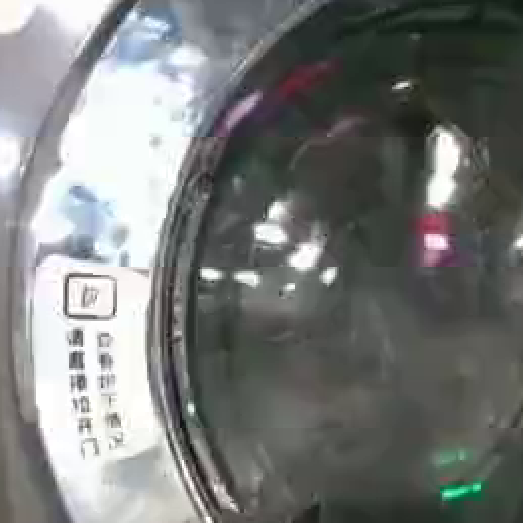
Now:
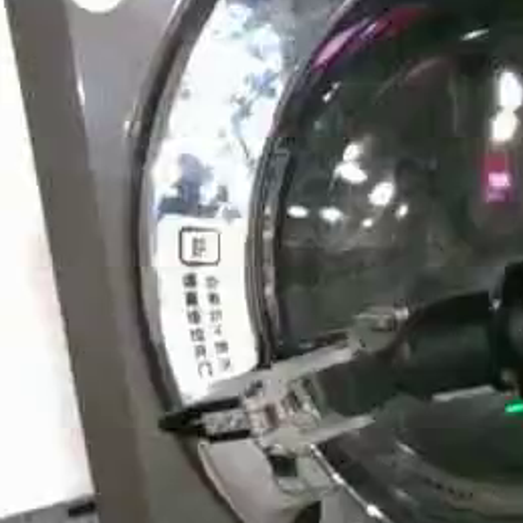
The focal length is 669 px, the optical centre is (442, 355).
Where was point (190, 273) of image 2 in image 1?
[77, 328]
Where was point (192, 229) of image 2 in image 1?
[82, 275]
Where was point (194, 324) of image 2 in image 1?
[79, 391]
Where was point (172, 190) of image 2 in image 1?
[58, 228]
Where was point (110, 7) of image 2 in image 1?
[15, 27]
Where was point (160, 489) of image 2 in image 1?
out of view
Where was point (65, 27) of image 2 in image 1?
out of view
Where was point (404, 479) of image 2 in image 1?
out of view
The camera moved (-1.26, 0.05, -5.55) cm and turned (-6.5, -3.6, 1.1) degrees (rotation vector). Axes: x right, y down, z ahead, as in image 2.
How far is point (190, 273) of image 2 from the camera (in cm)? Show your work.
Match in image 1: (77, 328)
Lens distortion: small
Without the rotation = (77, 328) rotated by (6.5, 3.6, -1.1) degrees = (125, 260)
Disparity in x = 125 − 190 = -65 px
Pixels from centre = 125 − 442 = -317 px
Depth = (focal length × move right − pixels from centre × move ahead) / disparity = (669 × (-1.26) − (-317) × (-5.55)) / (-65) = (-842.94 − 1759.35) / (-65) = -2602.29 / (-65) = 40.0 cm
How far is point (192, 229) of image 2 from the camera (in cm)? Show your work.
Match in image 1: (82, 275)
Lens distortion: small
Without the rotation = (82, 275) rotated by (6.5, 3.6, -1.1) degrees = (126, 207)
Disparity in x = 126 − 192 = -66 px
Pixels from centre = 126 − 442 = -316 px
Depth = (focal length × move right − pixels from centre × move ahead) / disparity = (669 × (-1.26) − (-316) × (-5.55)) / (-66) = (-842.94 − 1753.8) / (-66) = -2596.74 / (-66) = 39.3 cm
